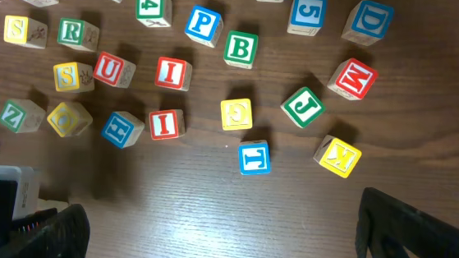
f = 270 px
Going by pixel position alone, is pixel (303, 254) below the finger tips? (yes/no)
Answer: Yes.
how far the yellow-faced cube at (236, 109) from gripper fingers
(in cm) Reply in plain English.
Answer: Looks like 18.2 centimeters.
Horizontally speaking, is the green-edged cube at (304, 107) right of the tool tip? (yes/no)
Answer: yes
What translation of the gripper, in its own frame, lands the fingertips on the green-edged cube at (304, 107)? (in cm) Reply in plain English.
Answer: Move 8.6 centimeters right, 2.4 centimeters down and 17.0 centimeters forward.
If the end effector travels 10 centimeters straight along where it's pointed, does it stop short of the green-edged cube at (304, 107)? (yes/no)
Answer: yes
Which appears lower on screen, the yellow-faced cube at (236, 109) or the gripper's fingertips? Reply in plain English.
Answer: The gripper's fingertips are lower in the frame.
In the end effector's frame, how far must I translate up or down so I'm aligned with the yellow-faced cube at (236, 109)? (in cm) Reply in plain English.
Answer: Shift 3.0 centimeters down.
